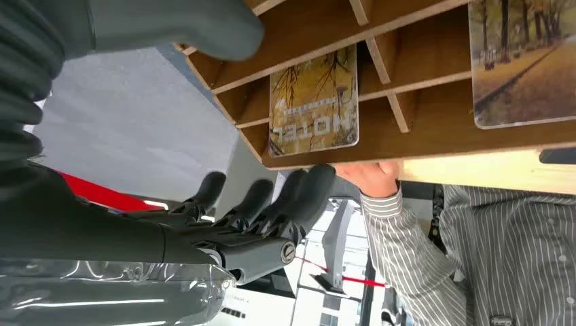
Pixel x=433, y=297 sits 0.522 m from the camera.
